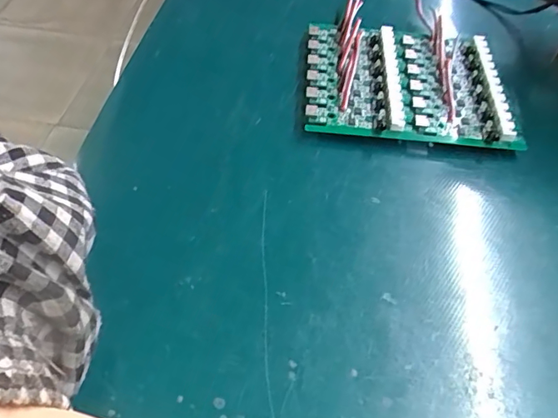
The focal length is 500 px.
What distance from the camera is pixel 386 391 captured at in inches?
7.97

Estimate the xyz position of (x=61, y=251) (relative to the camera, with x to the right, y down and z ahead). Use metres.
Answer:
(-0.076, 0.015, 0.175)

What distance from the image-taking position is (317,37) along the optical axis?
32.6 centimetres

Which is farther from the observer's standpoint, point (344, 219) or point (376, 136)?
point (376, 136)

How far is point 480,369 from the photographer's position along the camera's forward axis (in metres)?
0.21

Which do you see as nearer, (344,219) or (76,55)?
(344,219)

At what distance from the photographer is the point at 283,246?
0.793 ft

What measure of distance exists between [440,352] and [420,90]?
15.9 centimetres

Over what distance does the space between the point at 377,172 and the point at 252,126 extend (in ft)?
0.25

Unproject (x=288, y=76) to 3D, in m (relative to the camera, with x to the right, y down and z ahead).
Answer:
(0.006, -0.085, 0.320)

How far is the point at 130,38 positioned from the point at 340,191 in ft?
1.15

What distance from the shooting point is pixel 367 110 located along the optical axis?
0.947 ft

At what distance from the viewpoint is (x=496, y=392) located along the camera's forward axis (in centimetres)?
20.5

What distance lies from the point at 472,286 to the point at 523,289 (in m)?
0.03

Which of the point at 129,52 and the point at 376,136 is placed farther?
the point at 129,52

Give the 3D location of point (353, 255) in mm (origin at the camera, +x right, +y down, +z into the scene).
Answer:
(36, 22, 242)

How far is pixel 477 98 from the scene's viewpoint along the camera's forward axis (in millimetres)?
296

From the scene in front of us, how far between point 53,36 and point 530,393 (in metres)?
1.52

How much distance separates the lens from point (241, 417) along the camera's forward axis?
194 millimetres

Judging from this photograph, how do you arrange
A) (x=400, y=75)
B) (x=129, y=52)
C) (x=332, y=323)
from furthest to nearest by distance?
(x=129, y=52)
(x=400, y=75)
(x=332, y=323)

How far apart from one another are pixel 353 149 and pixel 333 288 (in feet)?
0.28

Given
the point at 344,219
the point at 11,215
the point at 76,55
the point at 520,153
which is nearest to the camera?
the point at 11,215

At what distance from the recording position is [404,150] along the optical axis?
28.3 cm
